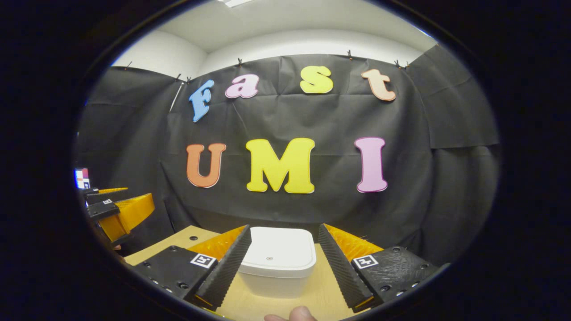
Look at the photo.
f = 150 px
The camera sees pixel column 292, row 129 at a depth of 69 centimetres.
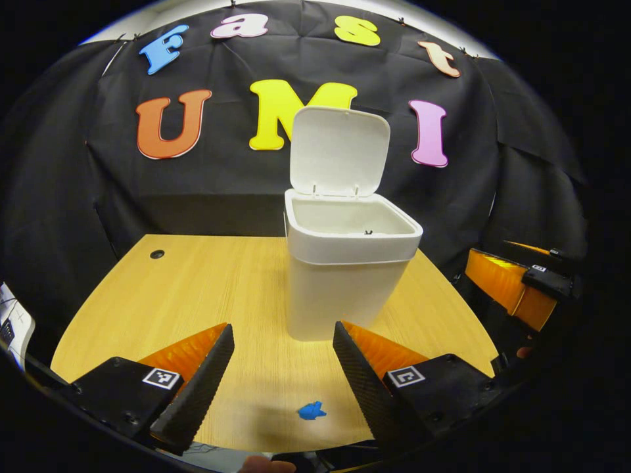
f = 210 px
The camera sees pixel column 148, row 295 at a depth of 36 centimetres.
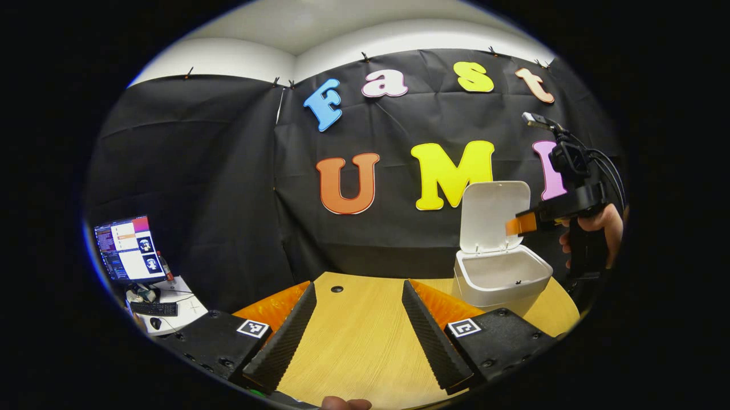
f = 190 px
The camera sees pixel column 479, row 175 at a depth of 63 centimetres.
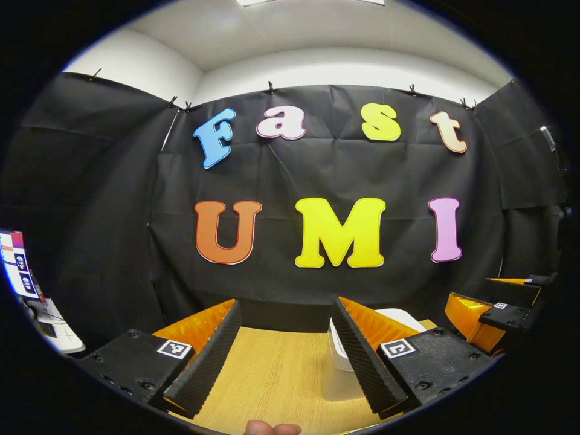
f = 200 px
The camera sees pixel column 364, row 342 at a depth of 7 centimetres.
